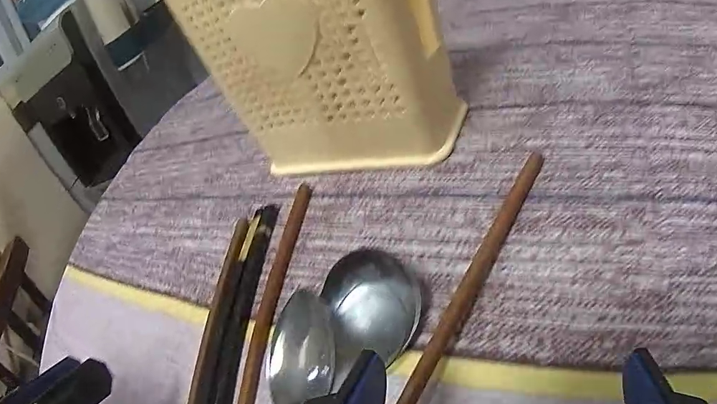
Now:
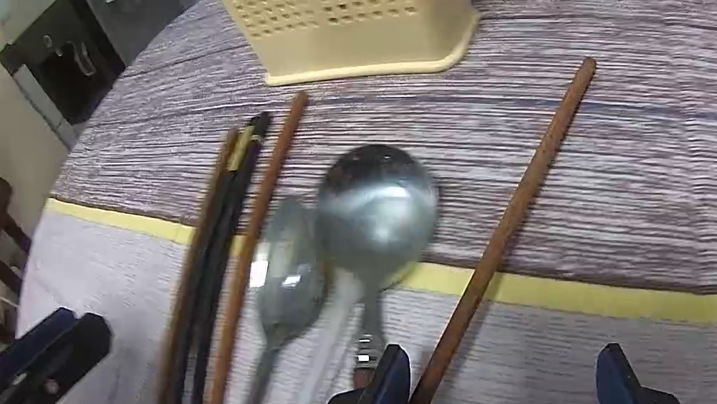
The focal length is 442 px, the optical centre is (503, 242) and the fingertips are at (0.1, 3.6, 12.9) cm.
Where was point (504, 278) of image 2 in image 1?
[487, 366]
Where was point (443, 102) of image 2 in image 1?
[433, 197]
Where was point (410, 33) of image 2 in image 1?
[401, 131]
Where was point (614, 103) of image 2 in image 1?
[591, 192]
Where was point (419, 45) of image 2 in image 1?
[410, 141]
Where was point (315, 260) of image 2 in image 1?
[326, 354]
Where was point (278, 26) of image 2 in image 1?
[280, 122]
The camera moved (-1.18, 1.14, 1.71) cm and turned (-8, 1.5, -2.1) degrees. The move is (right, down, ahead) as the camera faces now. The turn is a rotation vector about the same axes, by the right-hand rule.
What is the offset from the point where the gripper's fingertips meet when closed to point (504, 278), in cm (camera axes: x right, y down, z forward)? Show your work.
In image 1: (487, 366)
Lens distortion: small
Without the rotation = (487, 366) rotated by (8, -1.5, 2.1) degrees = (473, 301)
Shift in x = 473 − 504 = -31 px
Pixels from centre = 473 − 503 = -30 px
Depth = (focal length × move right − pixels from centre × move ahead) / shift = (442 × (-1.18) − (-30) × 1.71) / (-31) = (-521.56 − (-51.3)) / (-31) = -470.26 / (-31) = 15.2 cm
Right of the camera = (x − centre x) × depth / focal length = (504 − 503) × 15.2 / 442 = 0.0 cm
Down from the camera = (y − centre y) × depth / focal length = (278 − 242) × 15.2 / 442 = 1.2 cm
From the fingertips = (right, down, depth) − fingertips = (0.0, 1.2, 15.2) − (0.1, 3.6, 12.9) = (-0.1, -2.4, 2.3) cm
If I closed now, would that point be between the fingertips? no
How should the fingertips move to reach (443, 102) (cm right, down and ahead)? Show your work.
In image 1: (433, 197)
Lens distortion: too large to triangulate
Depth by eye ≈ 20.2 cm
Right of the camera ≈ -2.9 cm
Down from the camera ≈ -6.7 cm
From the fingertips = (right, down, depth) − fingertips = (-2.9, -6.7, 20.2) − (0.1, 3.6, 12.9) = (-3.0, -10.3, 7.3) cm
If I closed now, would that point be between the fingertips? no
